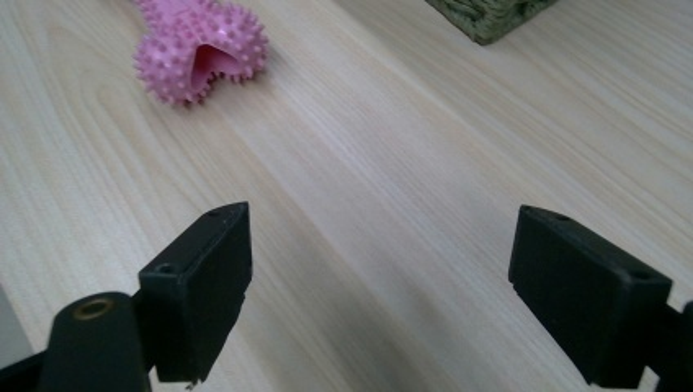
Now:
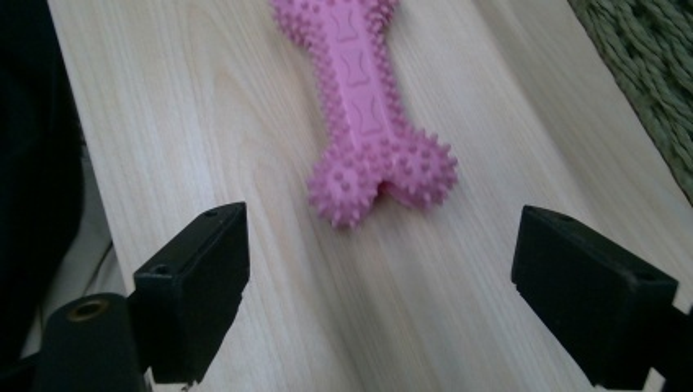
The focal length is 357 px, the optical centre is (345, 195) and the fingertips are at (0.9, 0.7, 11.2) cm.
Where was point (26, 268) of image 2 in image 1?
out of view
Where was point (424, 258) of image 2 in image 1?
[266, 118]
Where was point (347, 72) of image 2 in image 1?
out of view
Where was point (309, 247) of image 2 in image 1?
[159, 135]
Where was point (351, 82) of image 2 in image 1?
out of view
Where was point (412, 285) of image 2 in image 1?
[260, 140]
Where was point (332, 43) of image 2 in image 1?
out of view
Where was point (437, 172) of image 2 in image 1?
[248, 35]
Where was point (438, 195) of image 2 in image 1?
[256, 55]
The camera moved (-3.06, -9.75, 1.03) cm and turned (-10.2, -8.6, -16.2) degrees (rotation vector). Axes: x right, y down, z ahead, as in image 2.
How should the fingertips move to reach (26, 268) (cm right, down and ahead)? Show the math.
Same point in image 1: out of view, so can't triangulate
Depth by eye: about 21.9 cm
Right of the camera: about -19.8 cm
Down from the camera: about 4.5 cm
Offset = (right, down, depth) - fingertips = (-19.8, 4.5, 21.9) - (0.9, 0.7, 11.2) = (-20.7, 3.8, 10.7) cm
If I closed now, would that point be between the fingertips? no
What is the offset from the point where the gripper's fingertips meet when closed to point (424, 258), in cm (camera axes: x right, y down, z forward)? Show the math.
Same point in image 1: (266, 118)
Lens distortion: small
With the camera's turn undone = (266, 118) rotated by (10.2, 8.6, 16.2) degrees = (352, 38)
Parallax in y = 38 - 258 = -220 px
Pixels from centre = 38 - 195 = -157 px
Depth = (focal length * move down - pixels from centre * move ahead) / parallax = (357 * (-9.75) - (-157) * 1.03) / (-220) = (-3480.75 - (-161.71)) / (-220) = -3319.04 / (-220) = 15.1 cm
Right of the camera = (x - centre x) * depth / focal length = (424 - 345) * 15.1 / 357 = 3.3 cm
Down from the camera = (y - centre y) * depth / focal length = (258 - 195) * 15.1 / 357 = 2.7 cm
Offset = (right, down, depth) - fingertips = (3.3, 2.7, 15.1) - (0.9, 0.7, 11.2) = (2.4, 2.0, 3.9) cm
If I closed now, would that point be between the fingertips? no
